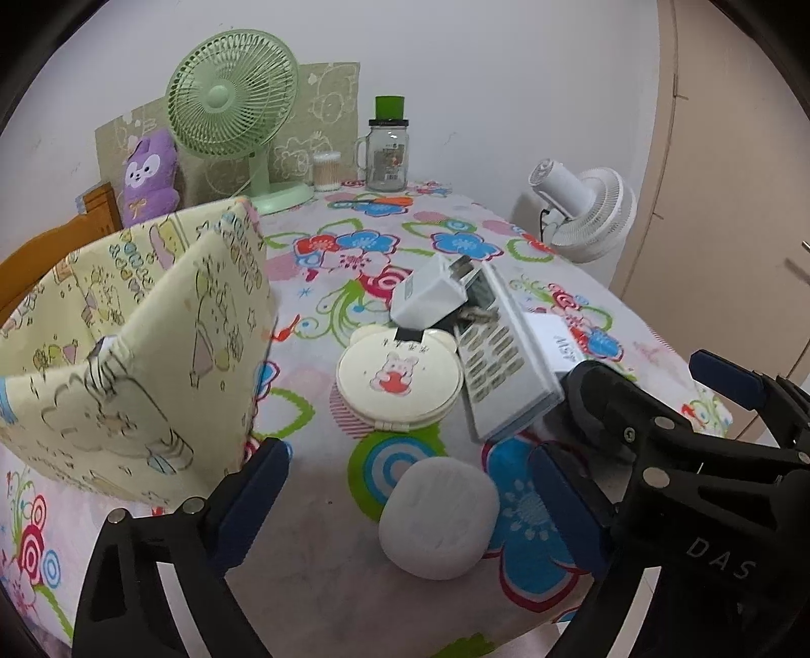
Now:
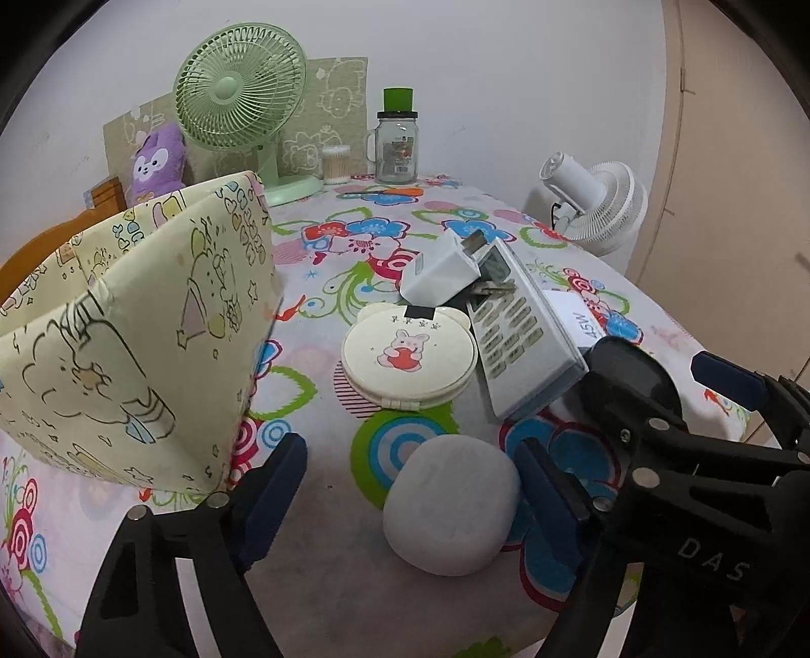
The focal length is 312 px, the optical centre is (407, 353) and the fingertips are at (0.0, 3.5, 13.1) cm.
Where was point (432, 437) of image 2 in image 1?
[421, 458]
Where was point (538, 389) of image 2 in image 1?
[517, 414]
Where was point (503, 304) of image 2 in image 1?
[487, 331]
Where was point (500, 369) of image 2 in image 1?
[483, 394]
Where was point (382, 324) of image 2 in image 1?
[374, 348]
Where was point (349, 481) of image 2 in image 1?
[347, 497]
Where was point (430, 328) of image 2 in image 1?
[419, 352]
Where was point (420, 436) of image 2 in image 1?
[411, 455]
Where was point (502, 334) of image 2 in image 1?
[486, 360]
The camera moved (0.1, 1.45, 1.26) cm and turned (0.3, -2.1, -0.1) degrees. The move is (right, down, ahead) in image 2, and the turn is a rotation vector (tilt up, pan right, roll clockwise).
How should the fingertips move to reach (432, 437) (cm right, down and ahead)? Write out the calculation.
Same point in image 1: (421, 458)
Lens distortion: too large to triangulate
Depth ≈ 13.6 cm
Right of the camera = (x - centre x) * depth / focal length = (432 - 407) * 13.6 / 312 = 1.1 cm
Down from the camera = (y - centre y) * depth / focal length = (437 - 353) * 13.6 / 312 = 3.7 cm
From the fingertips = (right, down, depth) - fingertips = (1.1, 3.7, 13.6) - (0.0, 3.5, 13.1) = (1.1, 0.2, 0.5) cm
Between the fingers? yes
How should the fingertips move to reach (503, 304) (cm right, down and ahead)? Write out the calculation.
Same point in image 1: (487, 331)
Lens distortion: small
With the camera's turn undone = (487, 331) rotated by (-0.3, 2.1, 0.1) degrees = (499, 333)
Disparity in y = 333 - 304 = 29 px
Pixels from centre = 333 - 353 = -20 px
Depth = (focal length * move down - pixels from centre * move ahead) / disparity = (312 * 1.45 - (-20) * 1.26) / 29 = (452.4 - (-25.2)) / 29 = 477.6 / 29 = 16.5 cm
Right of the camera ≈ 5.2 cm
Down from the camera ≈ -2.7 cm
From the fingertips = (right, down, depth) - fingertips = (5.2, -2.7, 16.5) - (0.0, 3.5, 13.1) = (5.2, -6.2, 3.4) cm
Between the fingers? no
